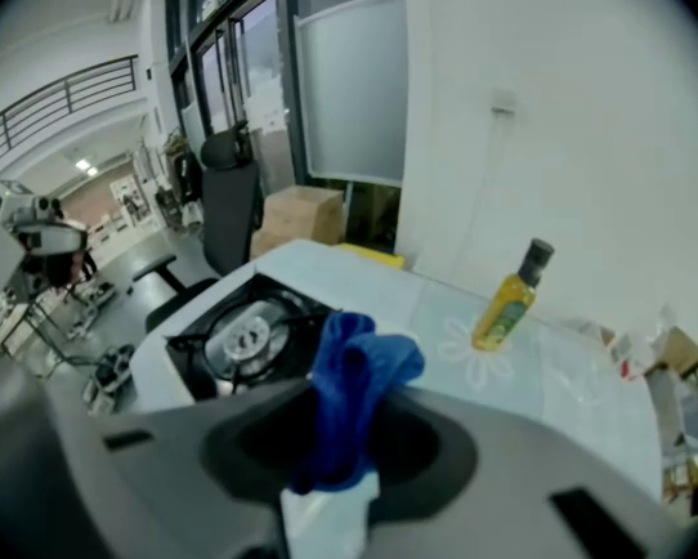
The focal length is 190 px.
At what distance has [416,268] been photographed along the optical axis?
91.1cm

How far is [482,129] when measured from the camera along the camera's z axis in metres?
0.547

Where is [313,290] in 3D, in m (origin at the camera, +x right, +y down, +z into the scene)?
(-0.080, 0.025, 0.434)

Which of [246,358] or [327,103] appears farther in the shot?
[327,103]

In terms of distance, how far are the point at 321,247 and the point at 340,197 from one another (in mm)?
764

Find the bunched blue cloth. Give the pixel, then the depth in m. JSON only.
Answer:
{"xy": [348, 374], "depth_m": 0.096}

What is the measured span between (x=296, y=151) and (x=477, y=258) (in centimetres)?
144.8

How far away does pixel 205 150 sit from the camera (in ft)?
2.040

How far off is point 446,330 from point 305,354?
0.262 m

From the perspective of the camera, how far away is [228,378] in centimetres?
19.3

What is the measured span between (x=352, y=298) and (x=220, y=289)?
33.8cm

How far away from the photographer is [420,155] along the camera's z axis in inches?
28.97

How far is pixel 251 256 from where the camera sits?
1.037 meters

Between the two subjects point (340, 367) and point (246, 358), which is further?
point (246, 358)

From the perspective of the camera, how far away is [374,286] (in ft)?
1.438

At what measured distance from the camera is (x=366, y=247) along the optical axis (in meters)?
1.820

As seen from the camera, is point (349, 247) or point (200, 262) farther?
point (200, 262)

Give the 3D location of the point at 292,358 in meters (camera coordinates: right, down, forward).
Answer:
(-0.067, 0.095, 0.217)
